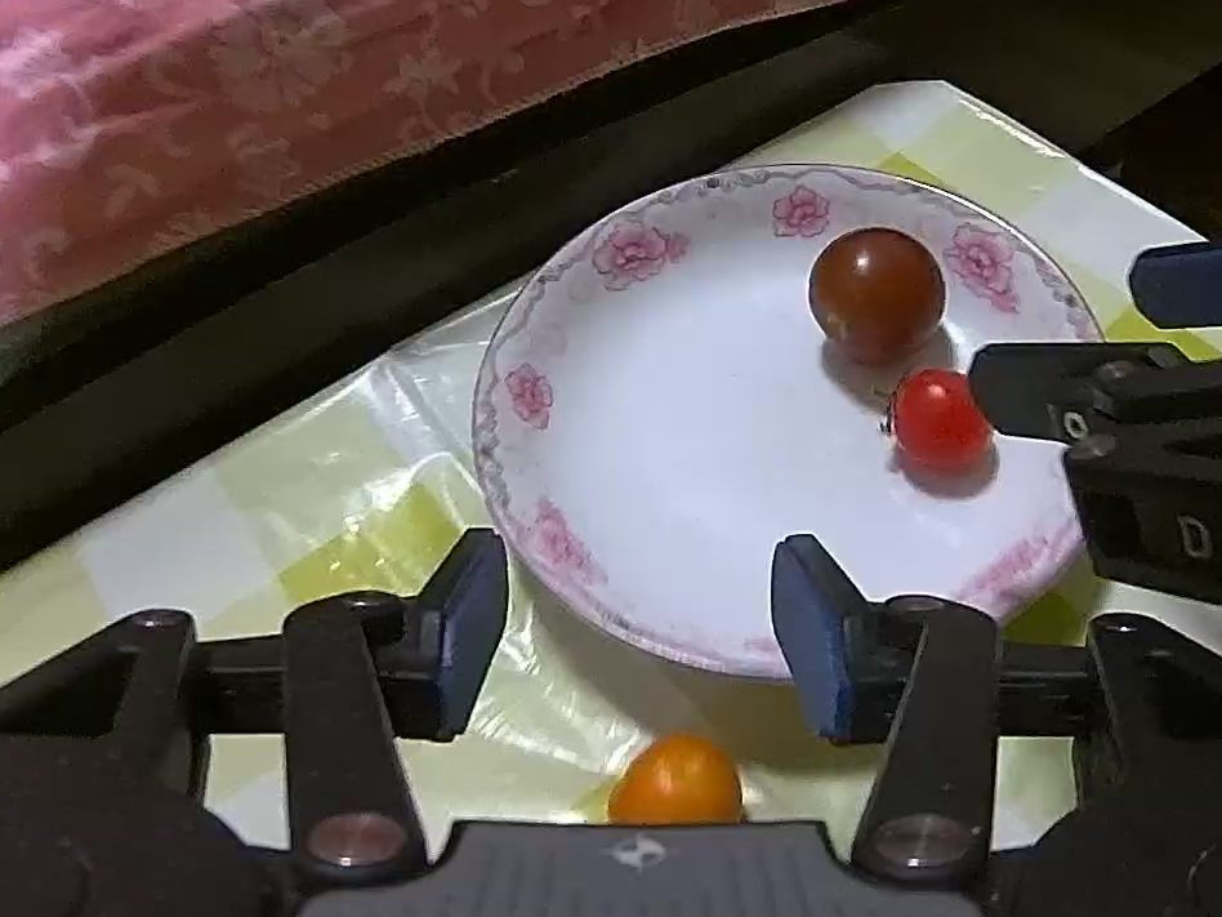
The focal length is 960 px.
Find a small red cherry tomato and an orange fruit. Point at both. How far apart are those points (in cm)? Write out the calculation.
Small red cherry tomato: pixel (942, 423), depth ≈ 25.4 cm
Orange fruit: pixel (676, 778), depth ≈ 19.6 cm
Offset in the image plane ≈ 10.5 cm
Depth offset = 25.4 − 19.6 = 5.8 cm
Distance = √(offset in the image plane² + depth offset²) = √(10.5² + 5.8²) = 12.0 cm
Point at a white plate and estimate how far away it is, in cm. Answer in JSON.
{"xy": [630, 417], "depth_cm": 29.5}
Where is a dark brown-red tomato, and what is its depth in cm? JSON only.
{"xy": [878, 279], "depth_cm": 27.5}
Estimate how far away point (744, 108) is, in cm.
37.0
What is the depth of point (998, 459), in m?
0.264
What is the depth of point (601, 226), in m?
0.317
